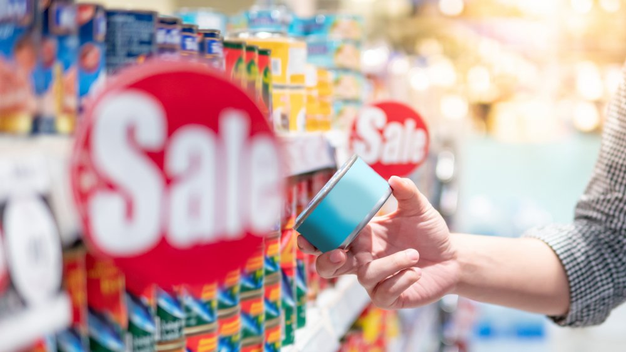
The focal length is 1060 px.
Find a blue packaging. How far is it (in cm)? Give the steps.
Location: (343, 206)
Opposite edges: (310, 241), (375, 171)
Size in pixels = √((375 − 310)² + (241 − 171)²) = 96 px
True size ≈ 9.3 cm
Depth = focal length × true size ÷ size in pixels = 1060 × 9.3 ÷ 96 = 102.7 cm
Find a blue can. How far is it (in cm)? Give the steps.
Location: (91, 47)
Opposite edges: (88, 94), (92, 4)
Size in pixels = √((92 − 88)² + (94 − 4)²) = 90 px
True size ≈ 6.9 cm
Depth = focal length × true size ÷ size in pixels = 1060 × 6.9 ÷ 90 = 81.3 cm
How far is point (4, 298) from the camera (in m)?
0.72
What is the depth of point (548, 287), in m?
1.36
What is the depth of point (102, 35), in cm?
81.4
